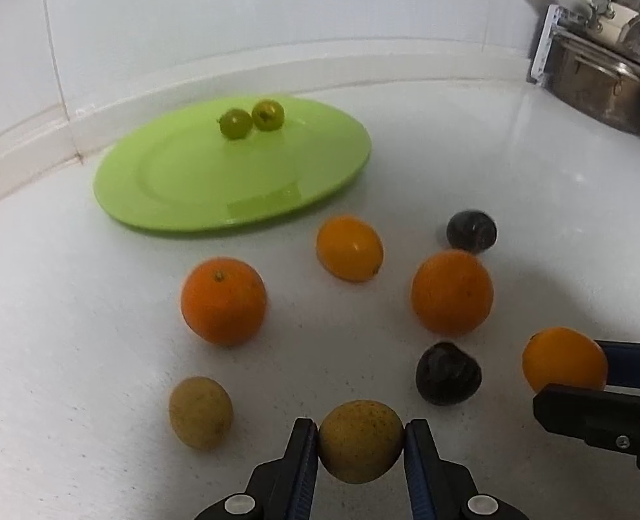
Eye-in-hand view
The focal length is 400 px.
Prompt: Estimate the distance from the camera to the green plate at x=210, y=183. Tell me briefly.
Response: Close to 281 mm.

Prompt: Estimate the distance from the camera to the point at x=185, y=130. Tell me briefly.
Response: Close to 342 mm.

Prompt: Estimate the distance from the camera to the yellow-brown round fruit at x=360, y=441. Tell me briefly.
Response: Close to 96 mm.

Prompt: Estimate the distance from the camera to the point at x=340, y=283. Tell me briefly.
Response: Close to 212 mm.

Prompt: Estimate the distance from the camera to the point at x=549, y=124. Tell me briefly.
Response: Close to 441 mm.

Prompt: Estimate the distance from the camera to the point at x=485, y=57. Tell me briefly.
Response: Close to 537 mm.

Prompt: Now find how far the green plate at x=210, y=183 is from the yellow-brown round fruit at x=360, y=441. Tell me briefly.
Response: Somewhere around 231 mm.

